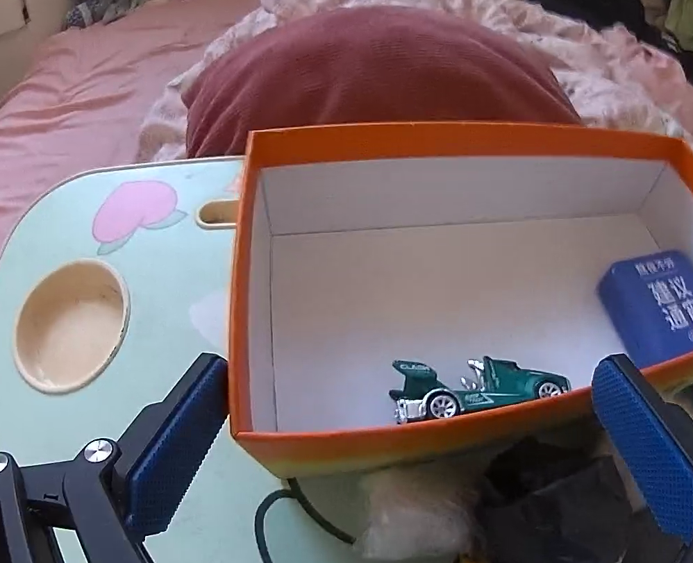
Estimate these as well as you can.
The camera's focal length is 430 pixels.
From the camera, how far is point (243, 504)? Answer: Approximately 147mm.
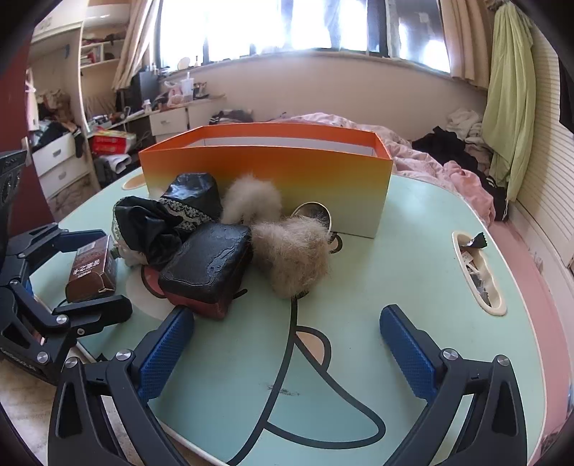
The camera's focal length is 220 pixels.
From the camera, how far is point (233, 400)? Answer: Approximately 90mm.
